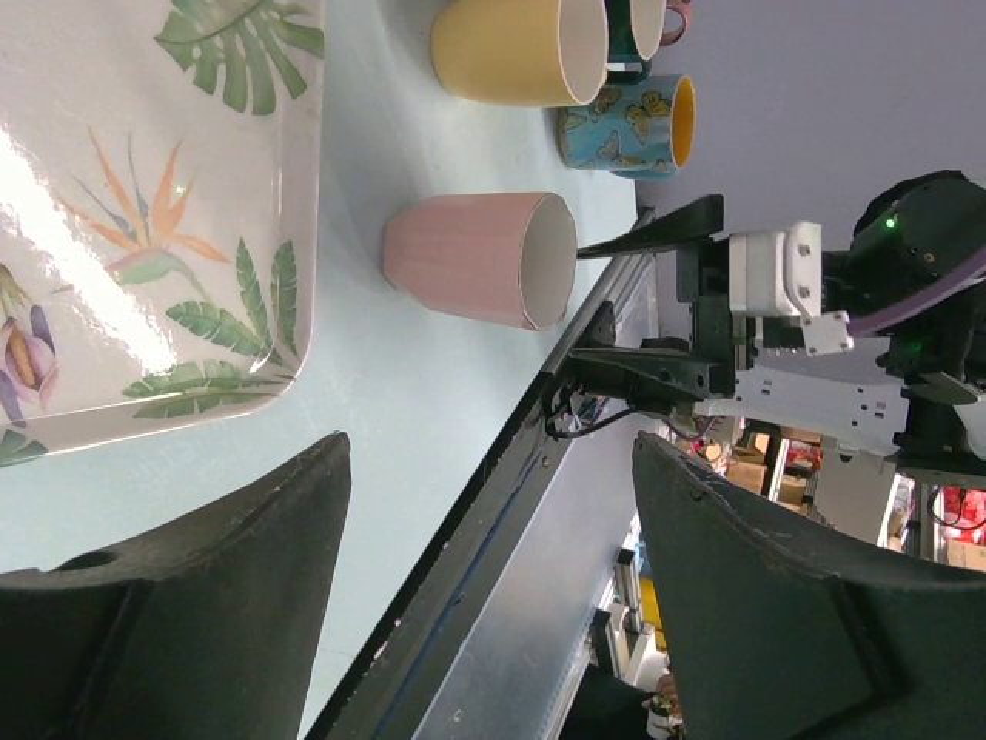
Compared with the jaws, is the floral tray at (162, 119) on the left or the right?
Left.
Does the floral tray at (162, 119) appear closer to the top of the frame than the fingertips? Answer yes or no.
Yes.
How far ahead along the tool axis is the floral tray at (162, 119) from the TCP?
169 mm.
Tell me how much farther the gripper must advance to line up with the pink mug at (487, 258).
196 mm.
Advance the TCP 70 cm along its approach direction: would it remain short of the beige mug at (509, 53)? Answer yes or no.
No.
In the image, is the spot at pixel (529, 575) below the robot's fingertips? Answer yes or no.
Yes.
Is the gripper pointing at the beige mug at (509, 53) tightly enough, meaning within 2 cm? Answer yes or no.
No.
